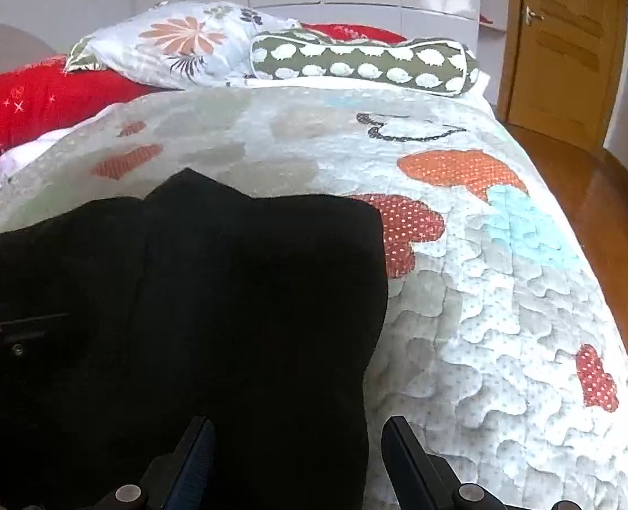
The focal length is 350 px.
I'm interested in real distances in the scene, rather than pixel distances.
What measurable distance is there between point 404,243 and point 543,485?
0.492 feet

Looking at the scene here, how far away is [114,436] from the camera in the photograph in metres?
0.106

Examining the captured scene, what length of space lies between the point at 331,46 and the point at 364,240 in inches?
21.93

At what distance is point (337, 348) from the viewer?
0.438ft

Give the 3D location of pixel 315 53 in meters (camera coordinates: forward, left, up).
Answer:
(0.570, -0.009, 0.375)

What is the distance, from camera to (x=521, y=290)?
0.595 ft

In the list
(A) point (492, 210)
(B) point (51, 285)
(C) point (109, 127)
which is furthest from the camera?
(C) point (109, 127)

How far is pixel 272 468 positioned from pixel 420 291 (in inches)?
4.57

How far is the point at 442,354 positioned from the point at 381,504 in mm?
75

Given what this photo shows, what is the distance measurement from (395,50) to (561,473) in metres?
0.632

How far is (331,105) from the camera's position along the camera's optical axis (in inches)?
17.33

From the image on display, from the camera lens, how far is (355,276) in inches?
5.96

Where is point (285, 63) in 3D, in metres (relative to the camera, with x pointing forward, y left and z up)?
(0.586, 0.046, 0.362)

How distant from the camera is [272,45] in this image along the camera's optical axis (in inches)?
22.69

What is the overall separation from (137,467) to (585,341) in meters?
0.235

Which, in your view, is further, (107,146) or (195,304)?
(107,146)

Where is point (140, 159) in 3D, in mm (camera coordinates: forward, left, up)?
(358, 192, 119)

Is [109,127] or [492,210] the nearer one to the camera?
[492,210]

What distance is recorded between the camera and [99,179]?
0.330 m

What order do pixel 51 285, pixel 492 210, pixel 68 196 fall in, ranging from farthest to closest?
pixel 68 196 → pixel 492 210 → pixel 51 285

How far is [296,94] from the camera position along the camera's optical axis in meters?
0.486

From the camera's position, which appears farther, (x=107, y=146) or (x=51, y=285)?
(x=107, y=146)

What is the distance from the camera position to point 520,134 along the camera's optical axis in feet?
6.985
